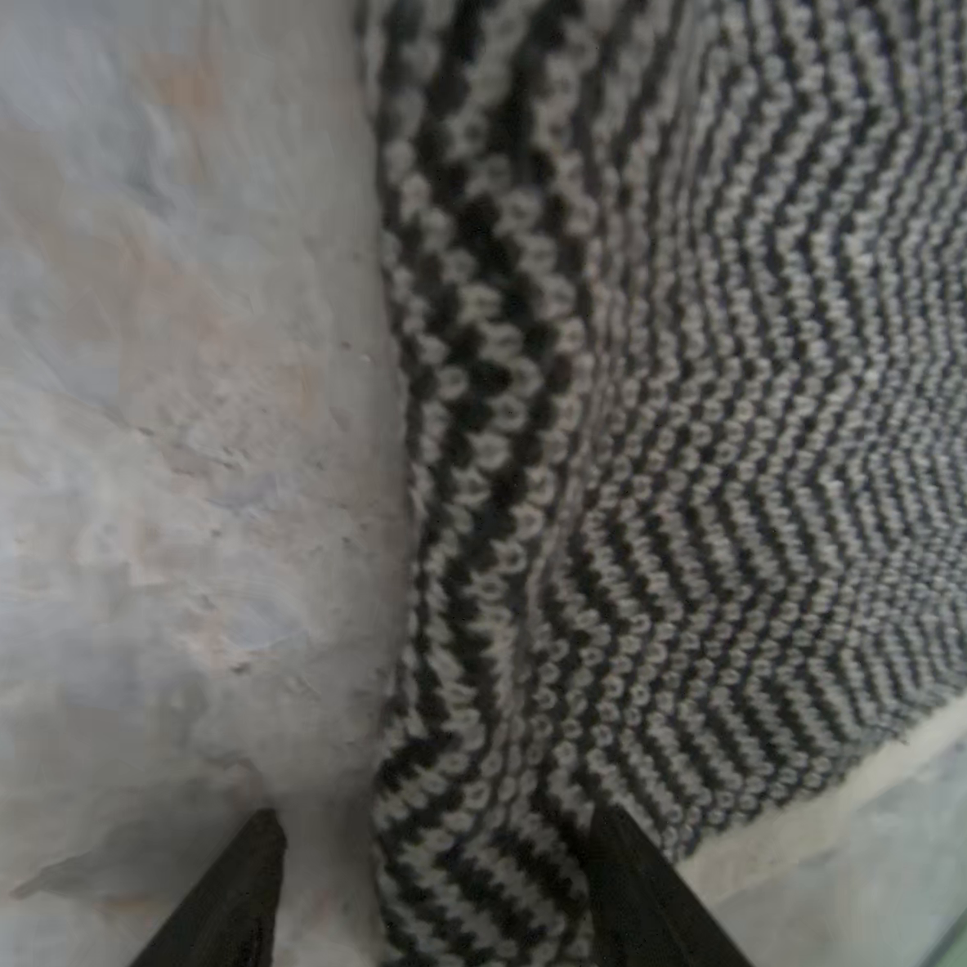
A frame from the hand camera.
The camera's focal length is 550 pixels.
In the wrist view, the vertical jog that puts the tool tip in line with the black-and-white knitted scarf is 7.8 centimetres up.
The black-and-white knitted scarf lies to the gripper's right.
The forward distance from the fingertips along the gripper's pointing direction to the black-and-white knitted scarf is 5.3 centimetres.
